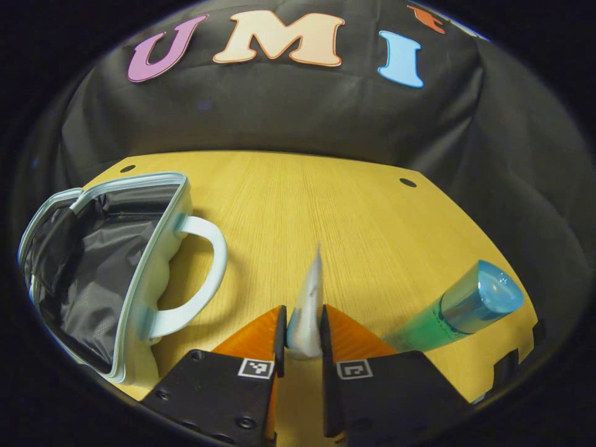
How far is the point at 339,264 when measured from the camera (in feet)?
0.76

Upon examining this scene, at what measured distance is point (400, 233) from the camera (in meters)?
0.29

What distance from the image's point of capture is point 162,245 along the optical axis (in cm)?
15.7

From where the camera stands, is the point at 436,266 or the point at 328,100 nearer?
the point at 436,266

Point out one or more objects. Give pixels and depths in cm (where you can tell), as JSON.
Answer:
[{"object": "open suitcase", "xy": [102, 261]}, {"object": "table", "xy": [344, 210], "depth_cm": 33.2}, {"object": "bottle", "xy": [456, 310]}, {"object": "pale tube", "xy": [307, 310]}]

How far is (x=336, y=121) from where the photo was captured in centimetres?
48.8

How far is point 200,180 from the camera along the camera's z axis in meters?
0.38

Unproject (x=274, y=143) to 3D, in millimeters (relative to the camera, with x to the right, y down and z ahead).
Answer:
(-70, -268, 538)

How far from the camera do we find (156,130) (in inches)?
17.68

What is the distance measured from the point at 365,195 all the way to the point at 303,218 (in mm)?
169

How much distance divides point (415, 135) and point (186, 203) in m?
0.65

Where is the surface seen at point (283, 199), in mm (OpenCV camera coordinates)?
(-26, -47, 344)

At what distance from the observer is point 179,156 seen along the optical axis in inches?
19.60

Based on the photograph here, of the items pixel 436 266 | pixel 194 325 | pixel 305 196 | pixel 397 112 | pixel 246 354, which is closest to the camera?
pixel 246 354

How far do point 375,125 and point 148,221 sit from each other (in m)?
0.60

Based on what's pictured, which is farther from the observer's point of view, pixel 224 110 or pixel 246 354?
pixel 224 110

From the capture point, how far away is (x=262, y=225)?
28.1 cm

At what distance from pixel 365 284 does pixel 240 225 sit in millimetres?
188
